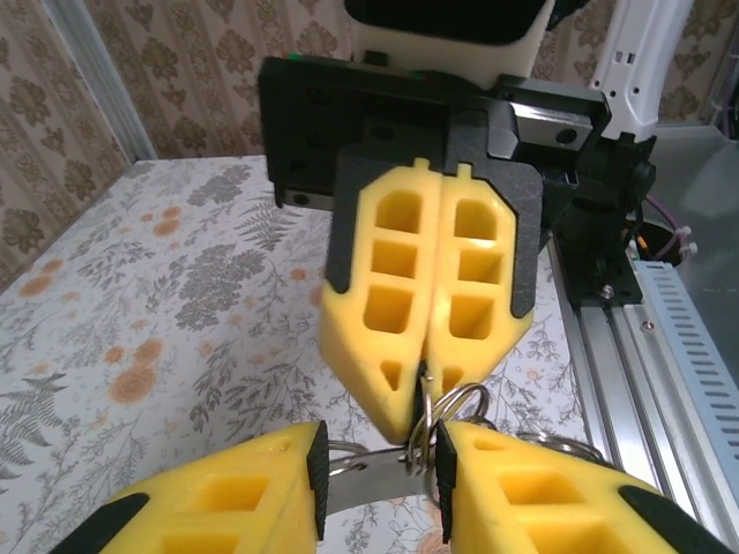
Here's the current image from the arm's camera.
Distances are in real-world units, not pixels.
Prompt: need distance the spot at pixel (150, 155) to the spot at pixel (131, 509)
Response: 96.4 cm

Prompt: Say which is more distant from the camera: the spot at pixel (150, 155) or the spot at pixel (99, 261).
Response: The spot at pixel (150, 155)

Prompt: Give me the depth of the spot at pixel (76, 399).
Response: 45.1 cm

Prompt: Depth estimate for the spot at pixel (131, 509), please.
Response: 6.1 cm

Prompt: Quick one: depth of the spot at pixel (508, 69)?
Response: 13.4 cm

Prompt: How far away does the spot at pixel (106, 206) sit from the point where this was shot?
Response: 73.4 cm

